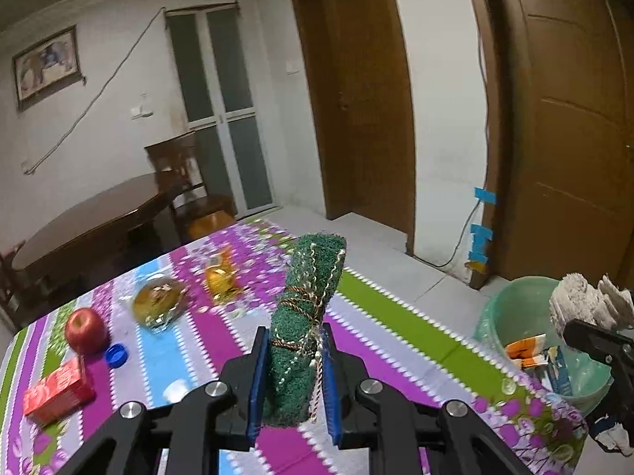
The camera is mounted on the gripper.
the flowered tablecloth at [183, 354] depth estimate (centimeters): 34
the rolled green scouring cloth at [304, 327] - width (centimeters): 2
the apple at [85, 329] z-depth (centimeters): 34
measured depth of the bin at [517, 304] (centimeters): 37
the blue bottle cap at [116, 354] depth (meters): 0.35
